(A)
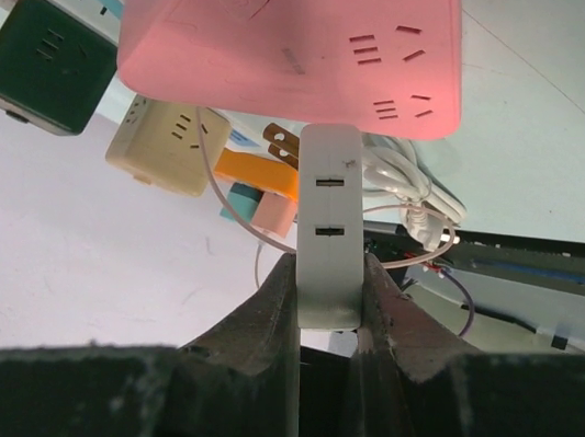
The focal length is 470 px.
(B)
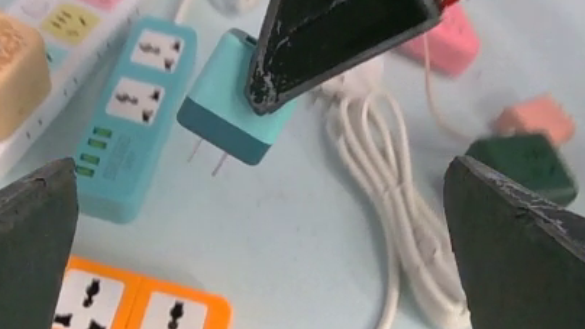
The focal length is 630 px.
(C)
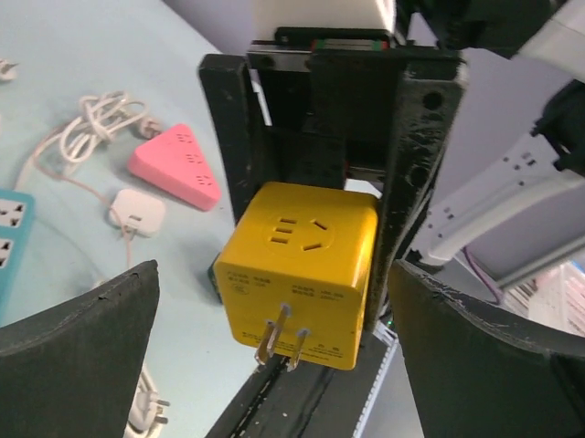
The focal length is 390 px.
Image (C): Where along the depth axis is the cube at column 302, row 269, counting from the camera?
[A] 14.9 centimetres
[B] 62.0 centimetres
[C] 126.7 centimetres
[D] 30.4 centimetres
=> [A] 14.9 centimetres
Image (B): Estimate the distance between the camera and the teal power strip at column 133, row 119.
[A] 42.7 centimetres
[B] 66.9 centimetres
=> [A] 42.7 centimetres
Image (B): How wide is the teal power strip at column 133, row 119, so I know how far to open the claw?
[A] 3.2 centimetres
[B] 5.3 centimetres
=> [B] 5.3 centimetres
